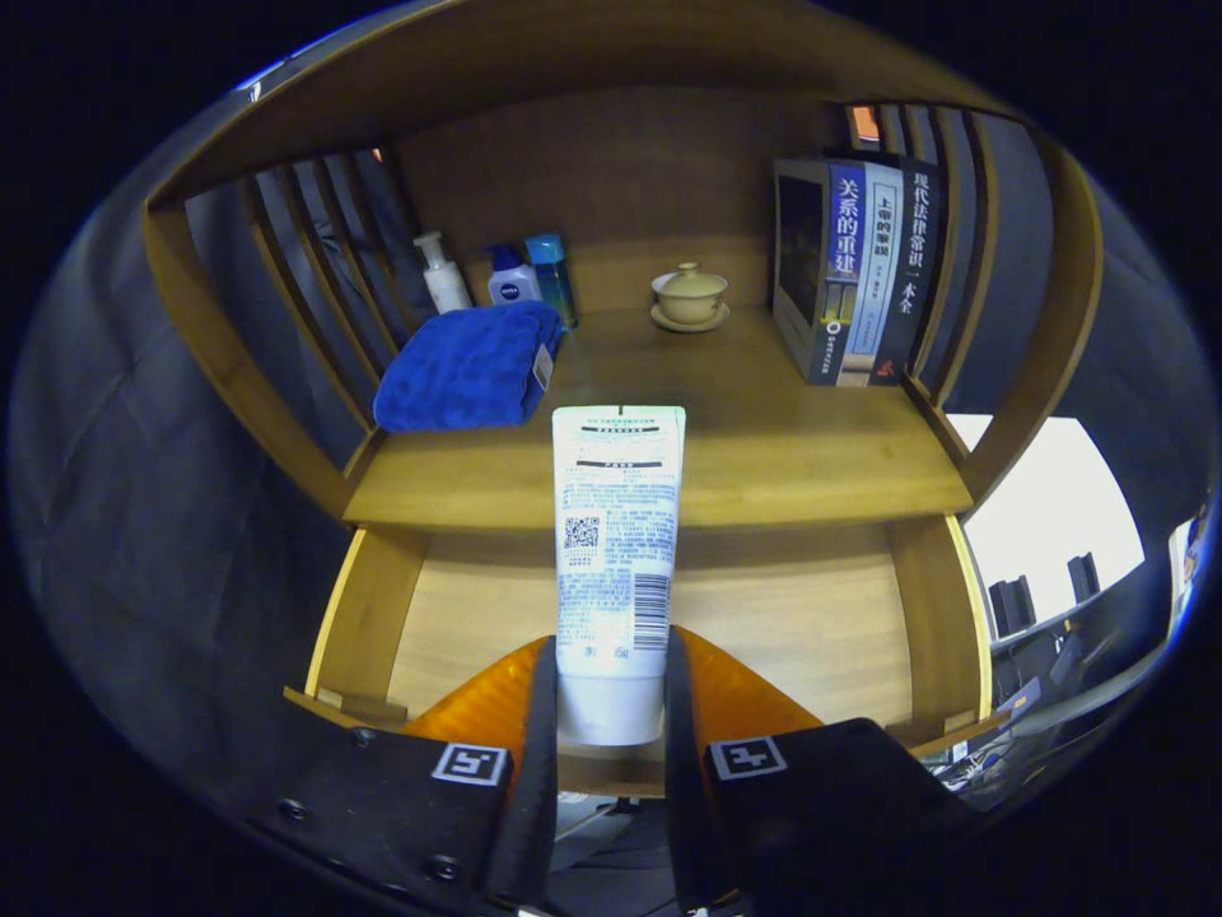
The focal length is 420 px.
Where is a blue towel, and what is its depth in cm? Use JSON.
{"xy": [467, 369], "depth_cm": 35.4}
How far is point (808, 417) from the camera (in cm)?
32.6
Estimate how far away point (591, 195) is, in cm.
37.5
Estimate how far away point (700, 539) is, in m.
0.39
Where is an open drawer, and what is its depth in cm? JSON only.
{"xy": [805, 611], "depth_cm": 32.4}
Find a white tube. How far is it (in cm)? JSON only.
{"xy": [616, 561], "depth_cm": 11.9}
